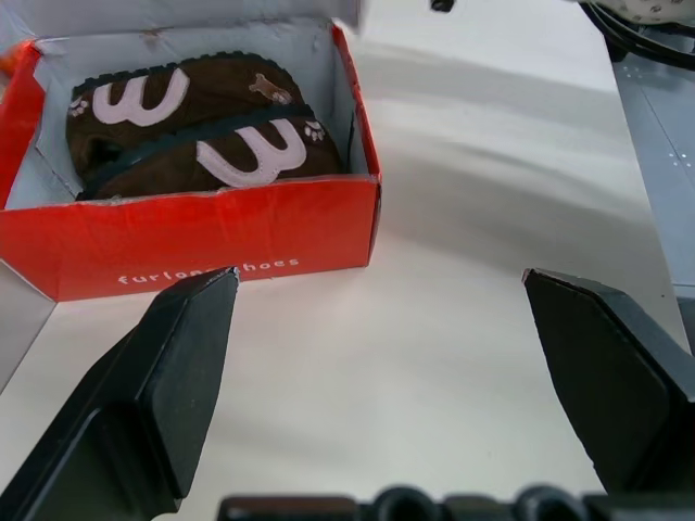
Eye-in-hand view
What's the distance to the point at (166, 447) from the camera position? No need to be exact. Around 0.06 m
Report the depth value at the point at (273, 155). No need to be exact. Around 0.22 m
whether the point at (416, 404) is farther from the viewer than the point at (594, 90)
Return a boolean. False
